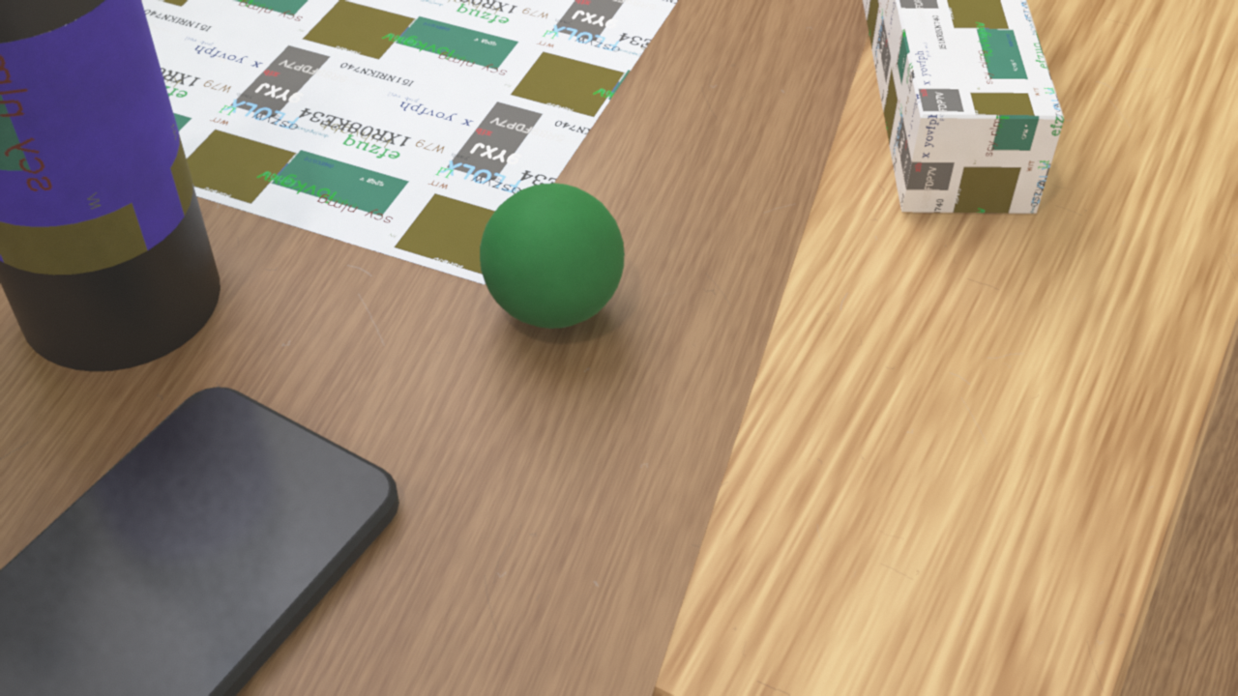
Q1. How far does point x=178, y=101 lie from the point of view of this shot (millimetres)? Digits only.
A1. 504

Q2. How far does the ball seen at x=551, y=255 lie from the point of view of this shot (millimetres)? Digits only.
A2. 400

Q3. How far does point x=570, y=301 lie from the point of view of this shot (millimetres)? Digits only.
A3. 406

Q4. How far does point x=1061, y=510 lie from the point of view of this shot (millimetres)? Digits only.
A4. 387

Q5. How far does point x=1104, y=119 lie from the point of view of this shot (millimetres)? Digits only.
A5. 501

